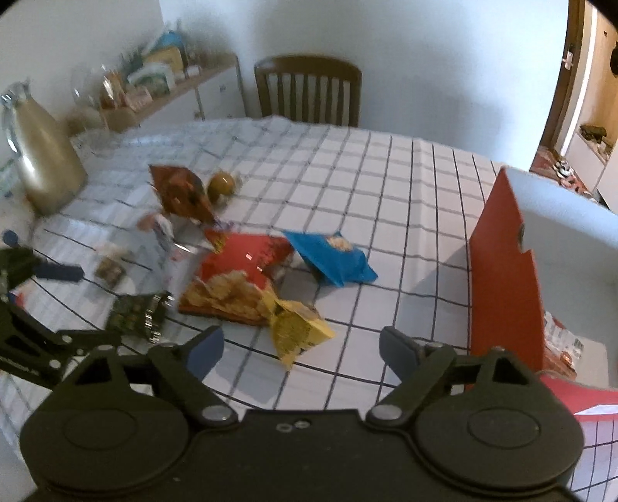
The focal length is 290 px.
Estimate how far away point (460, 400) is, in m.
0.056
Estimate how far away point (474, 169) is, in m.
0.404
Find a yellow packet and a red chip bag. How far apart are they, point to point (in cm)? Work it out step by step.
Yellow packet: at (297, 328), depth ≈ 21.2 cm
Red chip bag: at (240, 278), depth ≈ 23.1 cm
Offset in the image plane ≈ 6.0 cm
Depth offset = 23.1 − 21.2 = 1.9 cm
Straight-line distance = √(offset in the image plane² + depth offset²) = √(6.0² + 1.9²) = 6.3 cm
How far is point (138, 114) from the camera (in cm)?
62.7
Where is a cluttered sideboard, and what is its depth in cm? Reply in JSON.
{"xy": [154, 89], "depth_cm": 68.4}
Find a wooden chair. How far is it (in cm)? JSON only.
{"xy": [309, 89], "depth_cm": 98.6}
